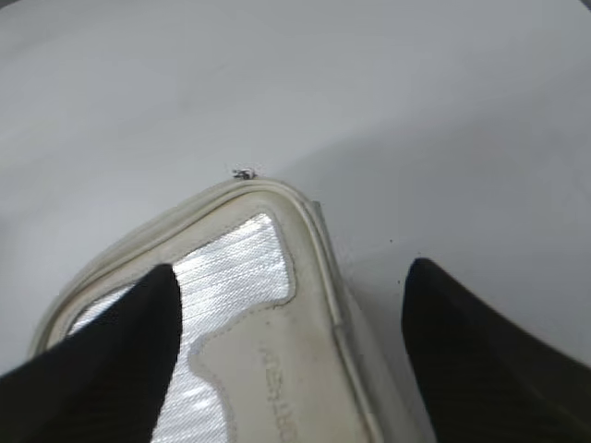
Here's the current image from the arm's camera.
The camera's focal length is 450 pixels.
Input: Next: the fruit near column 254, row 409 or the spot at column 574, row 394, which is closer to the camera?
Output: I can't find the fruit in this picture.
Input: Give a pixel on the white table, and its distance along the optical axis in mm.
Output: column 416, row 111, 371 mm
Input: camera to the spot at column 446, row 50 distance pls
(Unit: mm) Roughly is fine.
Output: Maybe 384 mm.
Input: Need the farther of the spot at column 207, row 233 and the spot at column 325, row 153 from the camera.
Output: That's the spot at column 325, row 153.
